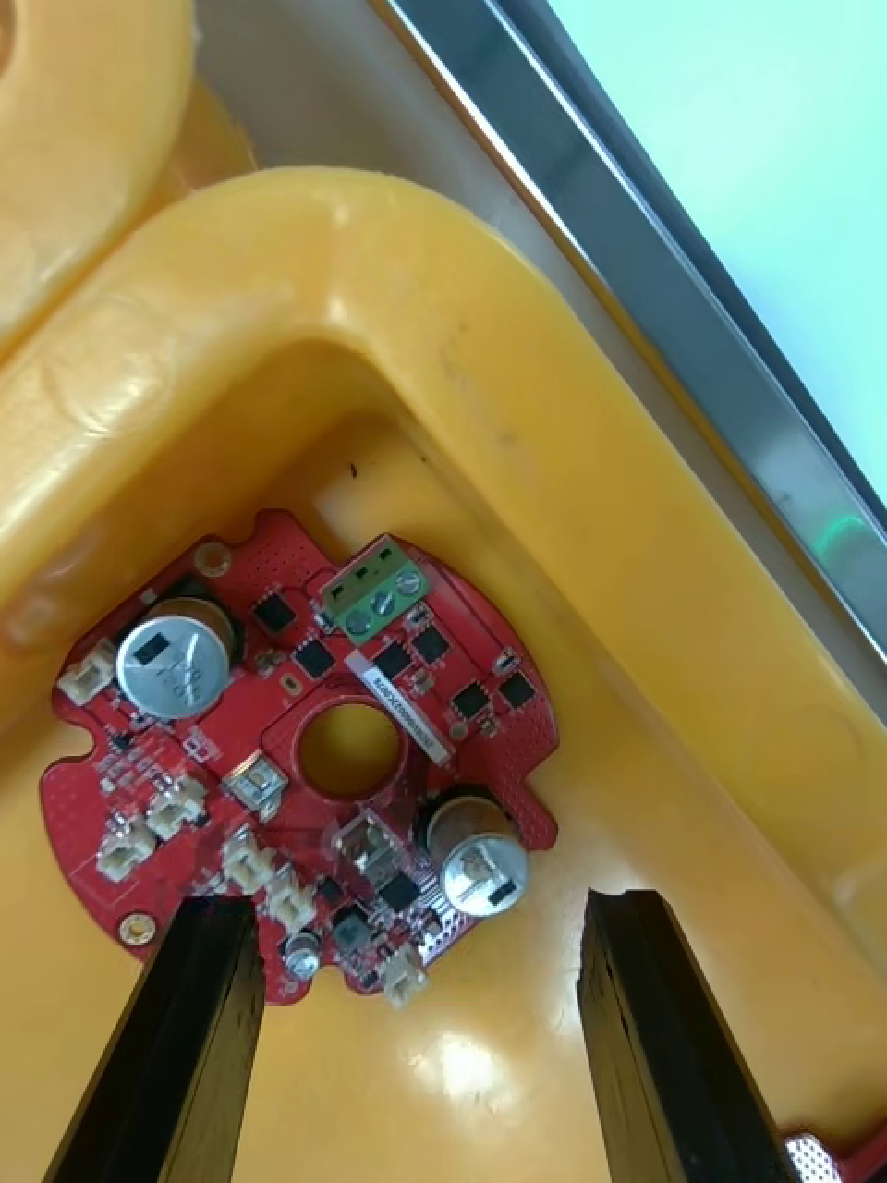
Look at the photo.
Input: Moving sideways, through which edge could the silvery round component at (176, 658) leave the frame only after the longer trip: right or left?
Output: right
Input: If one sentence says the red circuit board at (268, 699) is not left of centre and another says the red circuit board at (268, 699) is not right of centre, which sentence is correct, the second or the first?
Output: the second
